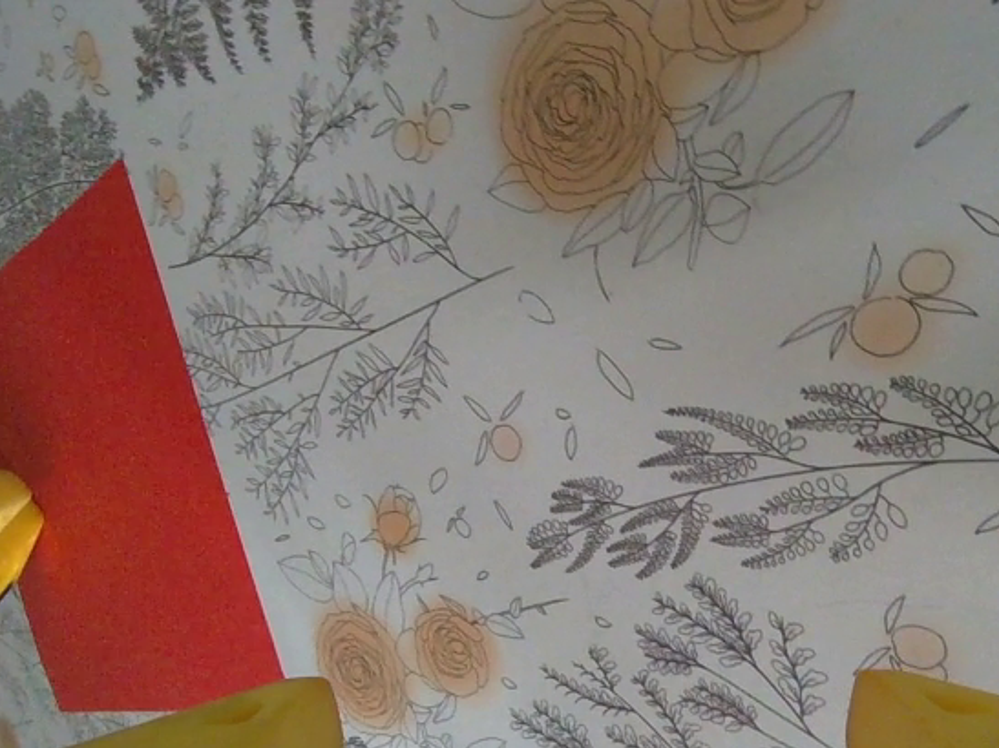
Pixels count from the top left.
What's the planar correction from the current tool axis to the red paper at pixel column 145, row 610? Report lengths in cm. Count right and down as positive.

[-17.6, 11.0]

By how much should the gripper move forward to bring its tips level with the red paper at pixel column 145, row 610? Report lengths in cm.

15.8

